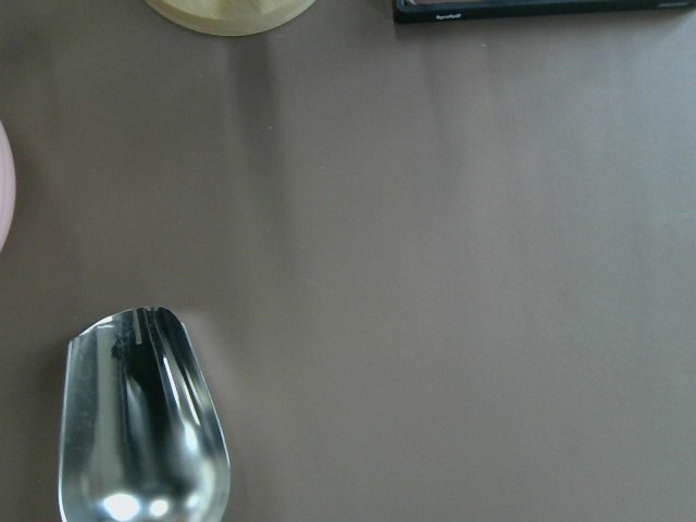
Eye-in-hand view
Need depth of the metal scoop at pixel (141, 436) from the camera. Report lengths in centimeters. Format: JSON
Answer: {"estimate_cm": 29.1}
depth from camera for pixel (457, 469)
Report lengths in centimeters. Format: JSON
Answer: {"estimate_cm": 32.7}
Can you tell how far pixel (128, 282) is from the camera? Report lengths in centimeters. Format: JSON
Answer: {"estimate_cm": 31.7}
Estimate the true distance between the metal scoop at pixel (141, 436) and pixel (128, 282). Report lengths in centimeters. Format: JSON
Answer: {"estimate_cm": 9.4}
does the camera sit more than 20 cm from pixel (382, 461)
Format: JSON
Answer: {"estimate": true}
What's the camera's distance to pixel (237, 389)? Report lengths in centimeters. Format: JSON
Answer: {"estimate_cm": 32.1}
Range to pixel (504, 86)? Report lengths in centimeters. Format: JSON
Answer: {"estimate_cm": 32.4}
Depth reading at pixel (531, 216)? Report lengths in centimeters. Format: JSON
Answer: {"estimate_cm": 32.6}
